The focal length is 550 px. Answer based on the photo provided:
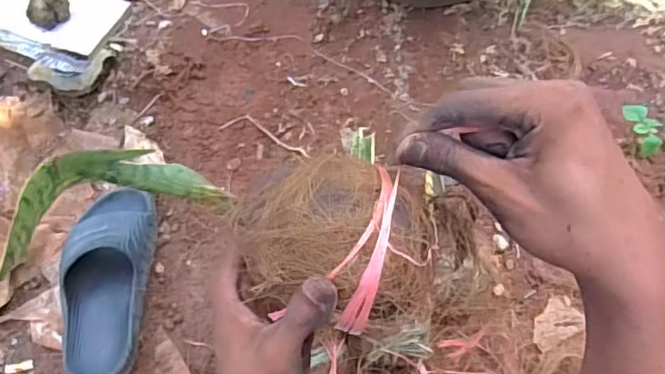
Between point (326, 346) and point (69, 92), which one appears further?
point (69, 92)

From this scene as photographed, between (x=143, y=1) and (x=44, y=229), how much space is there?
48.1 centimetres

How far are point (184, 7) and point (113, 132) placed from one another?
0.961ft

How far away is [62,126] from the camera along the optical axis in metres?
0.89

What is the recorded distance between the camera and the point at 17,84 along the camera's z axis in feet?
3.07

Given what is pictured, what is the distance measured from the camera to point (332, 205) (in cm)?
27.0

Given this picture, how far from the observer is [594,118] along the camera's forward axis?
258 mm

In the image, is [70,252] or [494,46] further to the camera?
[494,46]

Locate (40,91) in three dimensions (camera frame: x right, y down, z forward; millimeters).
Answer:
(-500, -163, 921)

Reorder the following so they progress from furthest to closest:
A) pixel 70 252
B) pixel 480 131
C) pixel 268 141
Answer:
pixel 268 141 > pixel 70 252 > pixel 480 131

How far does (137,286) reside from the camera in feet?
2.28

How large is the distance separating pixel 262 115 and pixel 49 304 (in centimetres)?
42.7

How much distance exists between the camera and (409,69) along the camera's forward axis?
3.046 ft

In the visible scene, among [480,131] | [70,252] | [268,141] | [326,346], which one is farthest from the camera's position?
[268,141]

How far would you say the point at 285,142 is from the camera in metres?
0.86

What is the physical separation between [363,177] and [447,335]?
0.45 m

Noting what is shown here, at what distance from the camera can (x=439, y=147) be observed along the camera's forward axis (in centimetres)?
27.4

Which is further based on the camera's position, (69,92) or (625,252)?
(69,92)

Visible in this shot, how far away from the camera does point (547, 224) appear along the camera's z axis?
260 mm

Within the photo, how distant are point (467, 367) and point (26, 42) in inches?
29.95

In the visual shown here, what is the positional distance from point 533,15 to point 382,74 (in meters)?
0.31

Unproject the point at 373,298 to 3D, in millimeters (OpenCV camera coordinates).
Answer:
(20, 55, 271)

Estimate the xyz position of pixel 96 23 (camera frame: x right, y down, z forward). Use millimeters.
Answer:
(-356, -246, 822)
